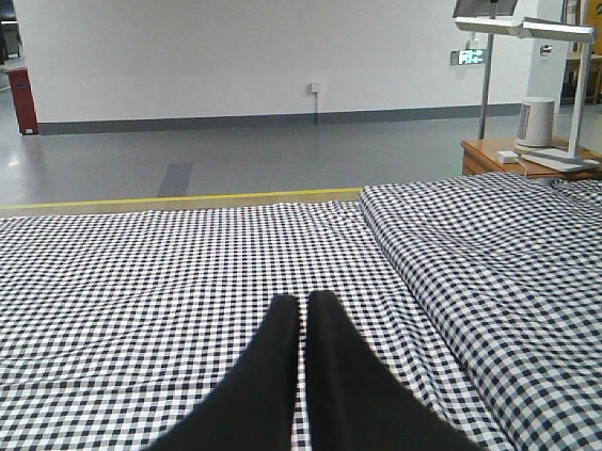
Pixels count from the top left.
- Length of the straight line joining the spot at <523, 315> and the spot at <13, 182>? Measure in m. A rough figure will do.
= 3.4
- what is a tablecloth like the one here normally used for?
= it's normally used to cover a table, to protect it or make it look nicer.
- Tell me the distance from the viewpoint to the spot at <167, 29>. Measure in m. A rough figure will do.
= 4.2
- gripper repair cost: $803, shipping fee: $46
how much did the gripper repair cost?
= $803
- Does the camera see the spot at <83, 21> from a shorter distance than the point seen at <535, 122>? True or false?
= false
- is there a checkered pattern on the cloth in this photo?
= yes, the cloth has a small black and white check pattern.
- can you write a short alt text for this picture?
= a table covered in black and white checked cloth, in a room with a grey floor and a pale wall.
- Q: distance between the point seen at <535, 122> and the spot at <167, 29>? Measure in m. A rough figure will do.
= 3.2
